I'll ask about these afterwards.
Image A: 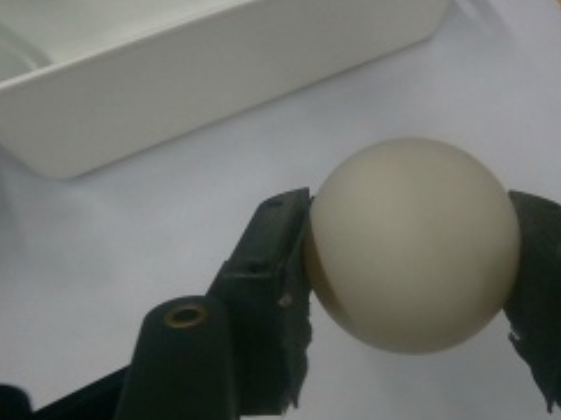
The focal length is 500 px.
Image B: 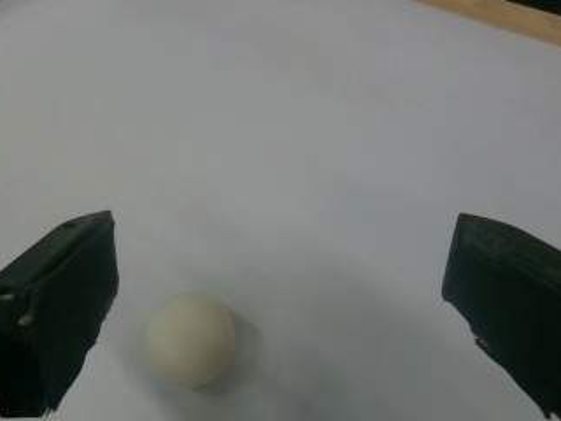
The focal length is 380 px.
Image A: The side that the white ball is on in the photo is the right.
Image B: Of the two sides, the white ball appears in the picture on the left.
